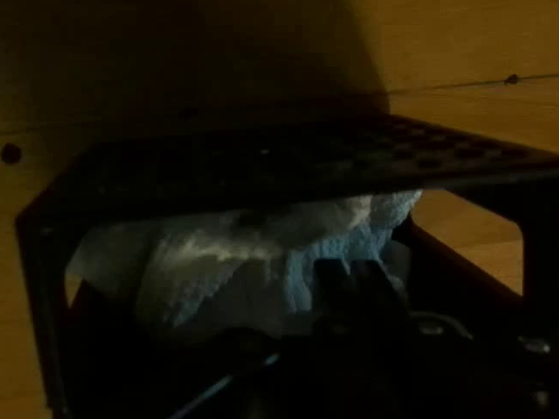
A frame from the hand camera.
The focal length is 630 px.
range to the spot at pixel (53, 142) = 26.6 centimeters
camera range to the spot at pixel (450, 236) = 30.6 centimeters
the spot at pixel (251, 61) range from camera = 27.2 centimeters
